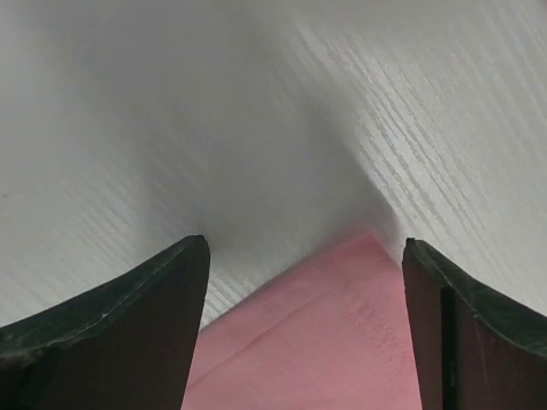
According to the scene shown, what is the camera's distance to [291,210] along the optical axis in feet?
0.509

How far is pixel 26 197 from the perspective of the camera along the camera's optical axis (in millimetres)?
151

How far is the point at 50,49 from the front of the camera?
0.453 feet

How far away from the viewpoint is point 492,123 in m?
0.149

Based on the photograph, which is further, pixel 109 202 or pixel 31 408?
pixel 109 202

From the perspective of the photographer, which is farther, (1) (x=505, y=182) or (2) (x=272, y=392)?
(2) (x=272, y=392)

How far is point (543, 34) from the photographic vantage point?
141 millimetres

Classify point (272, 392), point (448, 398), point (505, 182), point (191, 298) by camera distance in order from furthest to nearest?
point (272, 392)
point (505, 182)
point (191, 298)
point (448, 398)

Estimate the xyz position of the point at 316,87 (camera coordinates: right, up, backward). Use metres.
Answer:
(0.013, 0.035, -0.144)

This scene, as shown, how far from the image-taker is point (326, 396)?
0.178 meters

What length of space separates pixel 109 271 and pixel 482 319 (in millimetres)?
117

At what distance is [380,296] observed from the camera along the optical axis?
166mm

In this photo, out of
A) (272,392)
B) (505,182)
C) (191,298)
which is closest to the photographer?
(191,298)

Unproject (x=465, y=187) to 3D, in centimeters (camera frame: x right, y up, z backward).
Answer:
(6.3, 0.6, -15.5)

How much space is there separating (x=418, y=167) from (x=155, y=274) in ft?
0.285

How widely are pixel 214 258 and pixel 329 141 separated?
52 mm

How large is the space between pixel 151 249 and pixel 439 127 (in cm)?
9.8

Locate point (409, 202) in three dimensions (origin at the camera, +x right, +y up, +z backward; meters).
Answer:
(0.044, 0.001, -0.156)

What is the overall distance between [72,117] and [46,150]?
0.50 inches

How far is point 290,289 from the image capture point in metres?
0.164

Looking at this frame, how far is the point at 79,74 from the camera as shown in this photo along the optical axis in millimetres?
141

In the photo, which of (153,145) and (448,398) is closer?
(448,398)

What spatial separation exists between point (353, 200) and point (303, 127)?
0.029m
